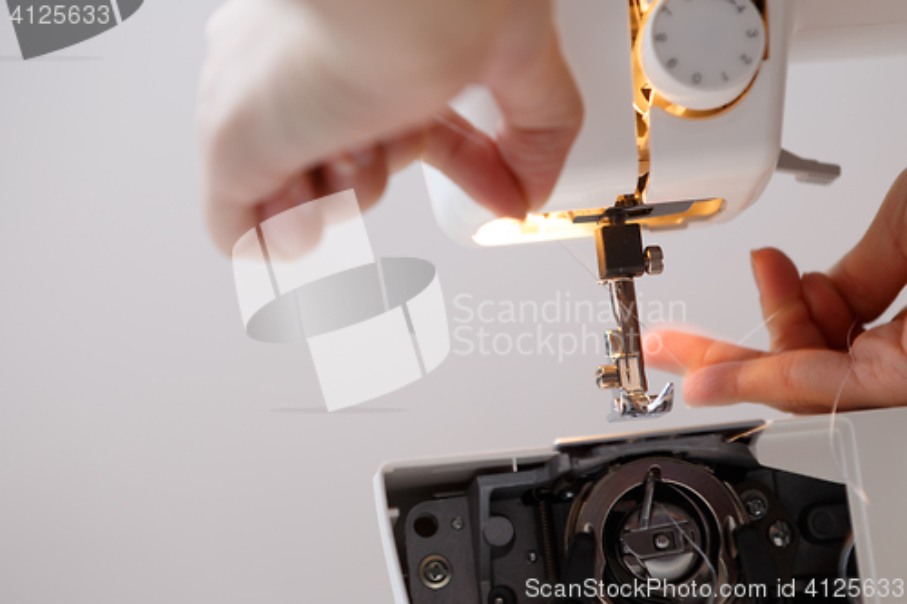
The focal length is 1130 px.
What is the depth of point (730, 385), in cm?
44.8
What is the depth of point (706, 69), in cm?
30.9
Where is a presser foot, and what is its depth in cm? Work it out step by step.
Pixel: (643, 403)
Endpoints: (608, 414), (673, 398)
Apparent size = √((673 − 608)² + (414 − 398)²) = 67 px
Actual size ≈ 2.1 cm
Depth = focal length × actual size ÷ apparent size = 1130 × 2.1 ÷ 67 = 35.4 cm
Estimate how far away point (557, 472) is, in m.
0.33
